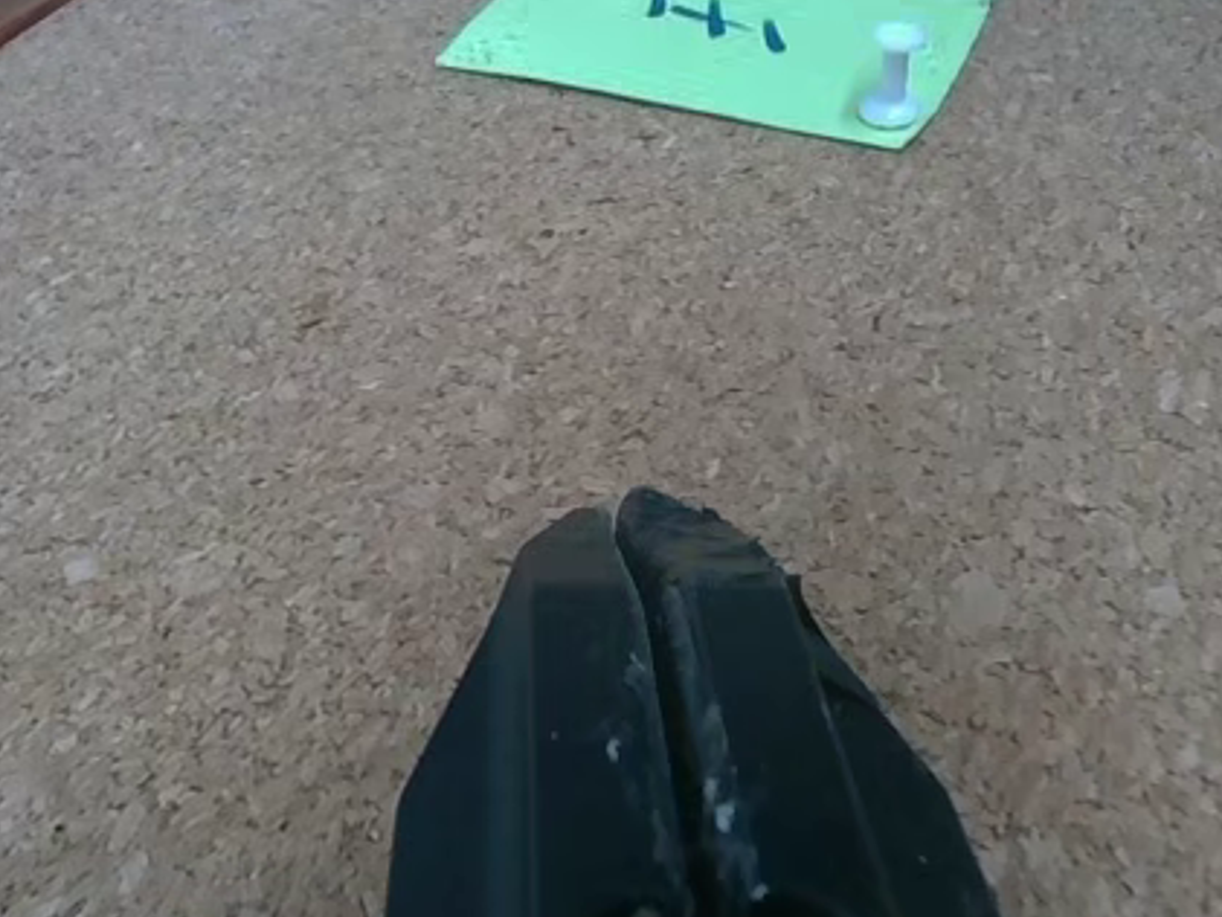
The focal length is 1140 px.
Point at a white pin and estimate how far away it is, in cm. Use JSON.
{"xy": [892, 105], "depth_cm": 15.2}
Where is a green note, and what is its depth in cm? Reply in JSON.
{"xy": [756, 33], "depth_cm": 16.9}
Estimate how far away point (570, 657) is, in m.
0.073
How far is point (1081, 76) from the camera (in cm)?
15.4
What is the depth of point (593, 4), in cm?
18.0
